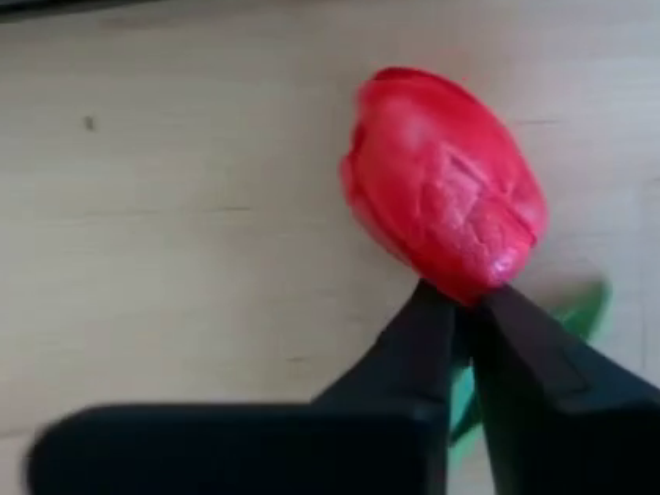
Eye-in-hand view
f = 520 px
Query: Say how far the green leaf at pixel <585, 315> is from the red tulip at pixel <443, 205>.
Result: It's about 5.5 cm.
